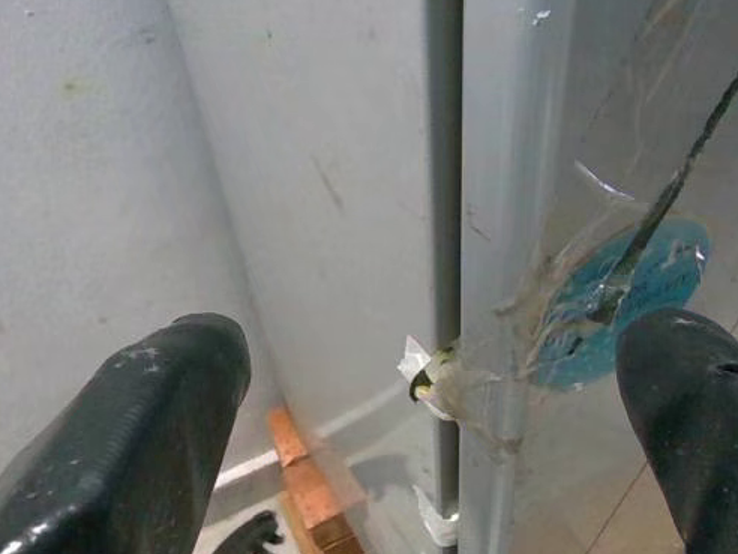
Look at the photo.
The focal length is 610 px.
[request] the camera and the spot at pixel 590,228 more than 10 centimeters apart?
A. Yes
B. No
[reply] A
[request] Can you tell how far the spot at pixel 446,101 is from the camera?
A. 16.6 centimeters
B. 23.8 centimeters
[reply] A
[request] Compare the spot at pixel 369,56 with the spot at pixel 477,502: which one is closer to the camera?
A. the spot at pixel 477,502
B. the spot at pixel 369,56
[reply] B
[request] distance from the spot at pixel 453,201 to the spot at pixel 500,326?
A. 8.5 centimeters
B. 4.2 centimeters
[reply] B
[request] The spot at pixel 446,101 from the spot at pixel 501,92, distance, in cm?
[reply] 2.5 centimeters
[request] How far apart are the spot at pixel 477,502 and the spot at pixel 590,228 in real space, point to point?
A. 8.2 centimeters
B. 4.2 centimeters
C. 16.1 centimeters
D. 31.4 centimeters
[reply] C
[request] I want to know how far the spot at pixel 501,92 is from the camera.
A. 14.4 centimeters
B. 20.7 centimeters
[reply] A
[request] Work out how far the spot at pixel 453,201 is from the camera's viewpoint.
A. 10.8 centimeters
B. 18.6 centimeters
[reply] B
